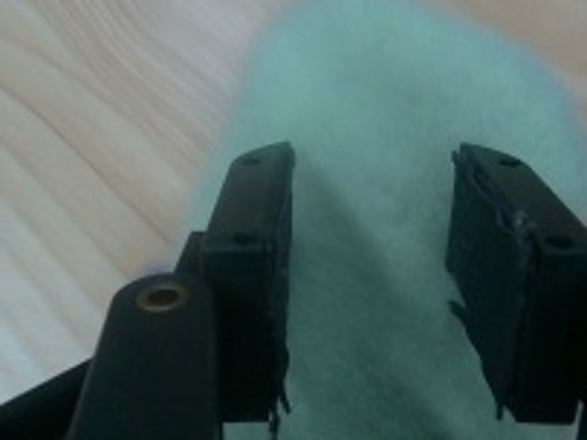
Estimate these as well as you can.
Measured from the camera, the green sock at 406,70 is 128 millimeters away.
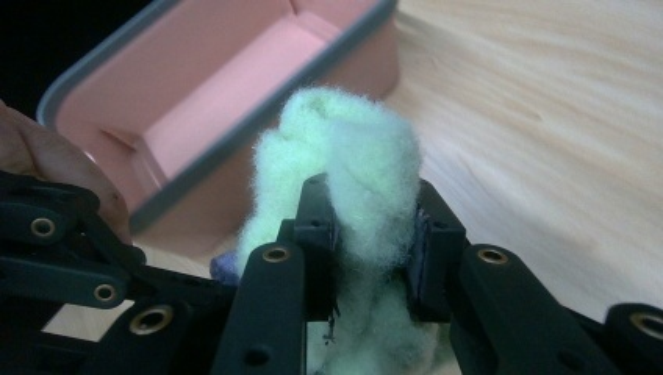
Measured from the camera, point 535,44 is 270 millimeters away.
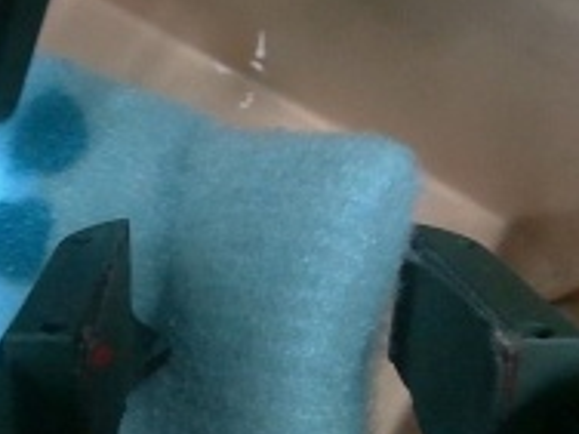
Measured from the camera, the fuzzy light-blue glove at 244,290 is 96 millimeters away.
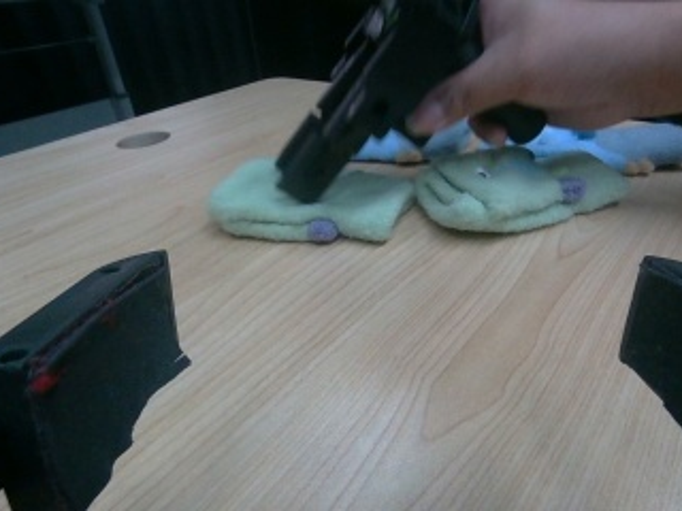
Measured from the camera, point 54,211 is 324 millimeters away.
